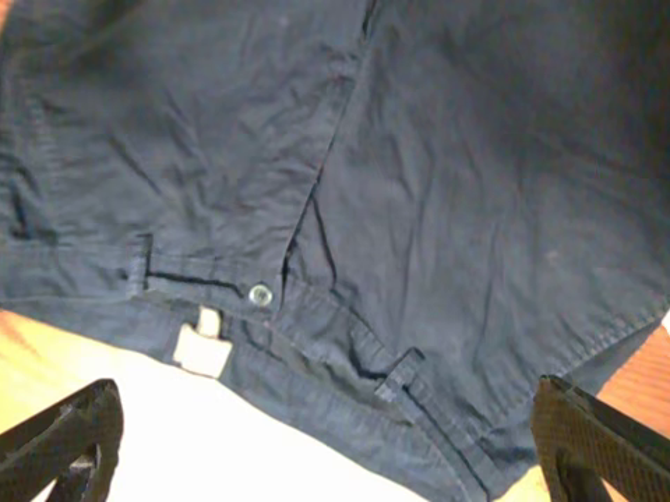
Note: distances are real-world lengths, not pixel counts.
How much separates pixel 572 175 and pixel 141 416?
35.1cm

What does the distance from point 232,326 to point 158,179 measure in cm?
12.5

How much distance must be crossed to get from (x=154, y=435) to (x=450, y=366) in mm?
223

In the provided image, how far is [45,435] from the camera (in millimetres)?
71

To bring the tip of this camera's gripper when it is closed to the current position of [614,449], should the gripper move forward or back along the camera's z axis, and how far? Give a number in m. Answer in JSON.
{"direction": "back", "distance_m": 0.027}

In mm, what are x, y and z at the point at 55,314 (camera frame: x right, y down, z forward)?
(-217, 49, 343)

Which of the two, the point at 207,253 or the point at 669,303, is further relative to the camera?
the point at 207,253

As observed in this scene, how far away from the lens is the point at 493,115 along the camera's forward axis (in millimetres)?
308

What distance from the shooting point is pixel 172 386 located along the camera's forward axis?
334 millimetres

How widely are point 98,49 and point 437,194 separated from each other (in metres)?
0.28

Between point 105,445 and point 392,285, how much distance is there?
0.785 ft

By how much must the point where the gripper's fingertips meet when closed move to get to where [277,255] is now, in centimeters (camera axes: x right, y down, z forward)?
(-3.8, -3.1, 22.5)

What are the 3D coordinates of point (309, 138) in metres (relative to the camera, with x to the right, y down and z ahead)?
(-0.019, -0.080, 0.324)

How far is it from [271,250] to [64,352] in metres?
0.19

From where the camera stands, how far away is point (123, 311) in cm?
33.6

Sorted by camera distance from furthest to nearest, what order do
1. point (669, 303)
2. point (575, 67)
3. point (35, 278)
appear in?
point (35, 278) → point (575, 67) → point (669, 303)

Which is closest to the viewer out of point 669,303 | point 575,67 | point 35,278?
point 669,303

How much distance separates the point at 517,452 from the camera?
11.40 inches

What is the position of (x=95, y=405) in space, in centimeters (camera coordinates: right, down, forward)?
(-4.6, 3.0, 8.6)

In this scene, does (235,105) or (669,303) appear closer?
(669,303)

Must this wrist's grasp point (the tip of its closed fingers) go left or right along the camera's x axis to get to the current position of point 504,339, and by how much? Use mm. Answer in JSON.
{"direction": "right", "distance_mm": 113}

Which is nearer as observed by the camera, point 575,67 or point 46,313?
point 575,67

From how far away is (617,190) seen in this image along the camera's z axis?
29.6 cm

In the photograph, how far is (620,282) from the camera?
0.29 metres

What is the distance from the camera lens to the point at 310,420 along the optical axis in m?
0.32

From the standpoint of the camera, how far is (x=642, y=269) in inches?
11.08

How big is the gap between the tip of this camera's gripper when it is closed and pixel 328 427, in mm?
240
